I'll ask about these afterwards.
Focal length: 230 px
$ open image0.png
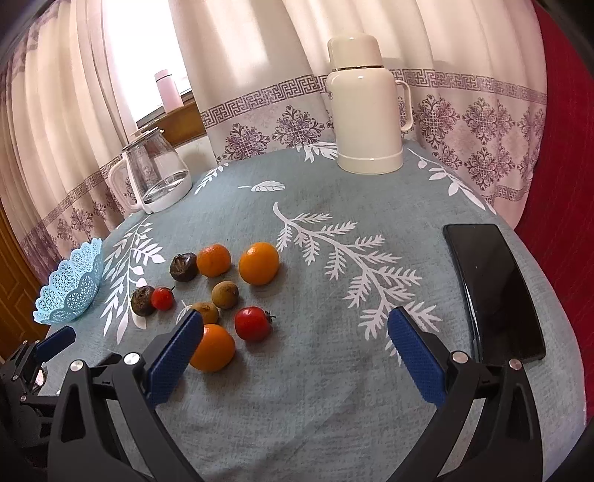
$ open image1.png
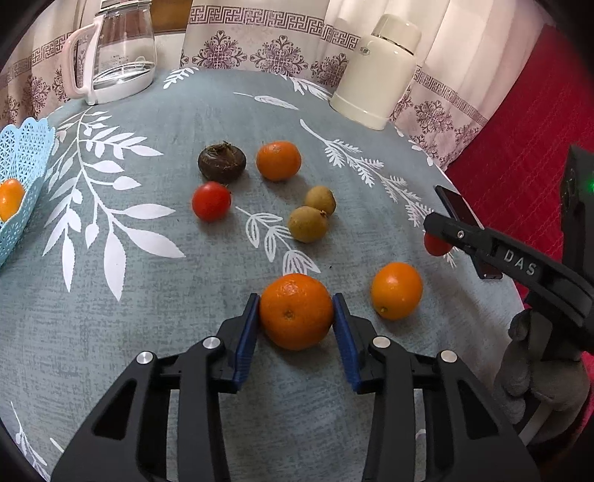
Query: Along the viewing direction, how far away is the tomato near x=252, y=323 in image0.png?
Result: 17.0 cm from the camera.
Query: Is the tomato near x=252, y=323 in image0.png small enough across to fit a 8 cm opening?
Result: yep
